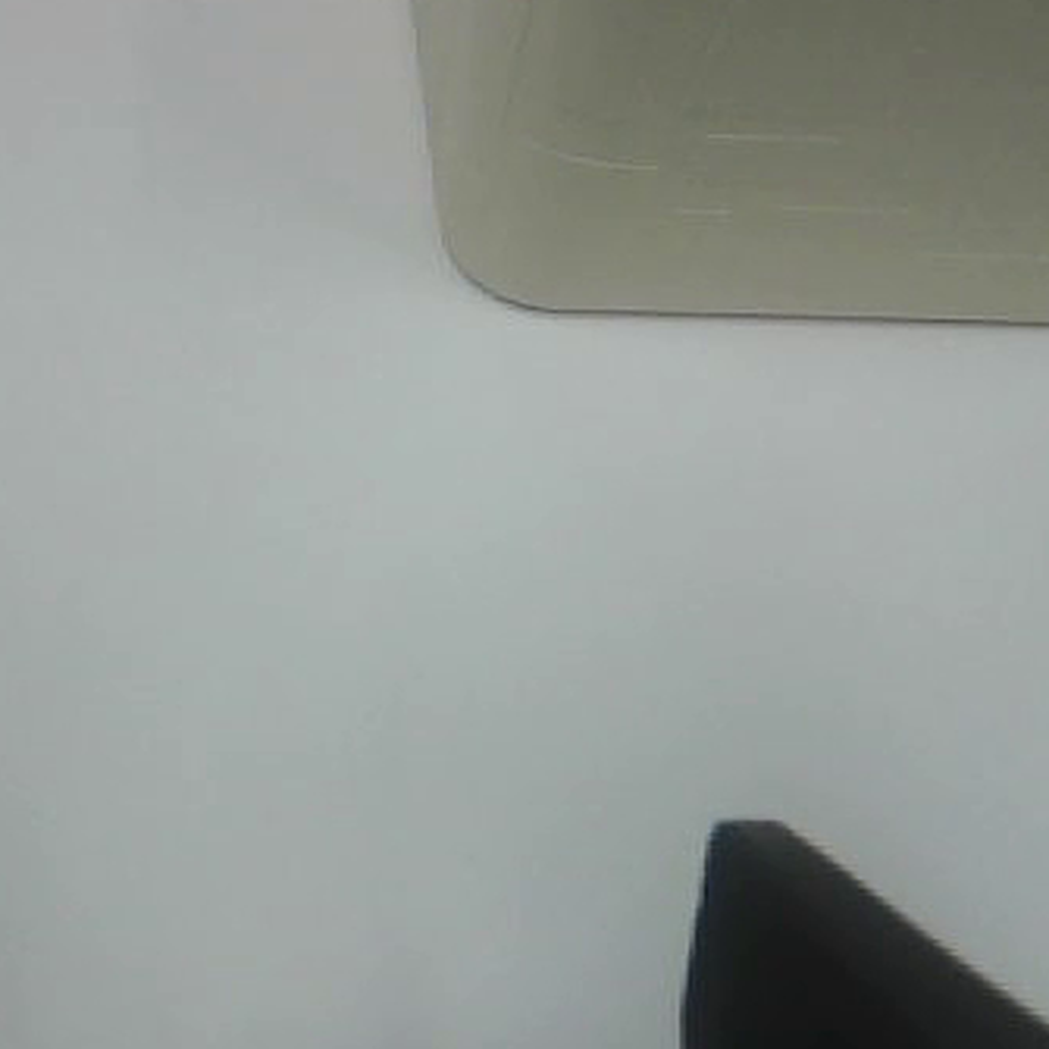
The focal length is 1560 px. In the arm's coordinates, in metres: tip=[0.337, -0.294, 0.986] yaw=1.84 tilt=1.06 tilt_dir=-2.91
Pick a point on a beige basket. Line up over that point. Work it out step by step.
Beige basket: pixel (840, 82)
Going straight down, the gripper lands: below the image
Error right in the image: about 0.126 m
Error up in the image: about 0.239 m
Image right, in the arm's axes = (cos(yaw), sin(yaw)) = (cos(1.84), sin(1.84)) = (-0.266, 0.964)
Image up, in the arm's axes = (-sin(yaw), cos(yaw)) = (-0.964, -0.266)
Move = error right * image right + error up * image up = 0.126 * (-0.266, 0.964) + 0.239 * (-0.964, -0.266) = (-0.264, 0.058) m
New position = tip + move = (0.337, -0.294) + (-0.264, 0.058) = (0.073, -0.236) m
Distance to move = sqrt((-0.264)^2 + 0.058^2) = 0.270 m
Lined up to begin with (within 0.02 m)? 0.270 >= 0.02, so no
